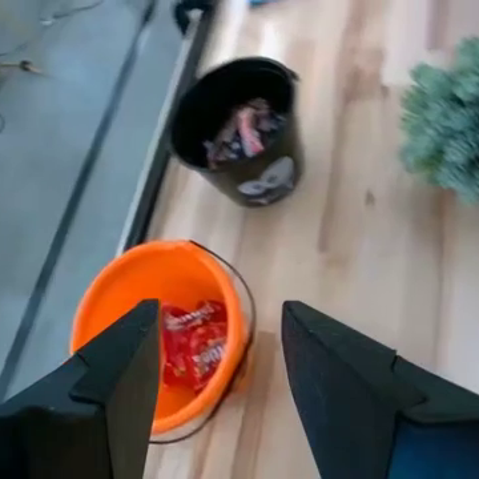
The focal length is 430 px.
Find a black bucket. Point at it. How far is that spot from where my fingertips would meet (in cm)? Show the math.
Where the fingertips would meet: at (223, 318), depth ≈ 11.0 cm
Black bucket: at (257, 178), depth ≈ 45.8 cm
Ahead = object depth - fingertip depth = 45.8 - 11.0 = 34.8 cm
Right of the fingertips ≈ 6.8 cm
Down from the fingertips ≈ -8.8 cm
Straight-line distance = √(ahead² + right² + down²) = √(34.8² + 6.8² + (-8.8)²) = 36.5 cm
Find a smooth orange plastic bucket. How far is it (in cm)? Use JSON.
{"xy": [166, 272], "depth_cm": 42.7}
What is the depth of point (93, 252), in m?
1.793
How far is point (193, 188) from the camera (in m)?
0.586
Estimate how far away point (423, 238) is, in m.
0.426
